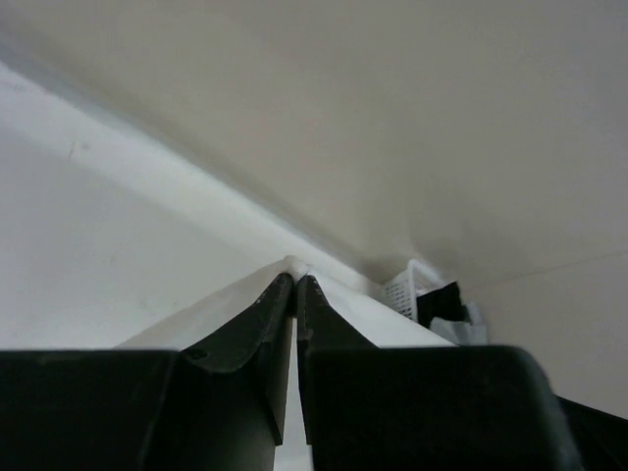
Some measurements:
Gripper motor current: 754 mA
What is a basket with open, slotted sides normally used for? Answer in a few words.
Holding or storing items
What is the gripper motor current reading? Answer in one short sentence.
The gripper motor current is 754 mA.
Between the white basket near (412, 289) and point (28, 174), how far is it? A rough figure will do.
approximately 65 cm
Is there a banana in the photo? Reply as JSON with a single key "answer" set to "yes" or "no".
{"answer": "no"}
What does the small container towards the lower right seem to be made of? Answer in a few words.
Plastic
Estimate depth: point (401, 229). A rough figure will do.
approximately 72 cm
